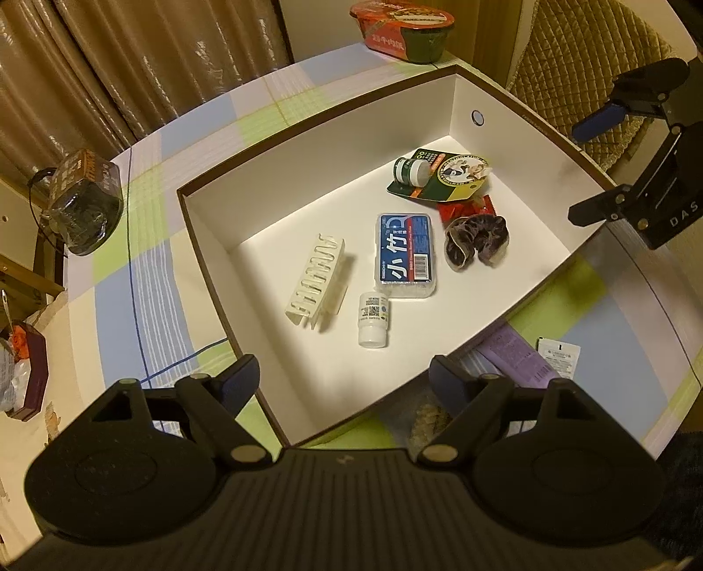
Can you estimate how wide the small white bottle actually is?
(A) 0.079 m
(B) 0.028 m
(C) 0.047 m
B
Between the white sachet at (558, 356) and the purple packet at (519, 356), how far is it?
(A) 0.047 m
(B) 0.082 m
A
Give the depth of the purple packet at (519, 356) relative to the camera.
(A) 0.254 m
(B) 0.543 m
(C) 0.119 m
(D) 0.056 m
A
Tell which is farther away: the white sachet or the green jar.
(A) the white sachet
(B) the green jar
B
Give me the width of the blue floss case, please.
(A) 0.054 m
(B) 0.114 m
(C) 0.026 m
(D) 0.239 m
A
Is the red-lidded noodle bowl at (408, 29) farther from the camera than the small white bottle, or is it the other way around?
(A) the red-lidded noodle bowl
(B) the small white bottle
A
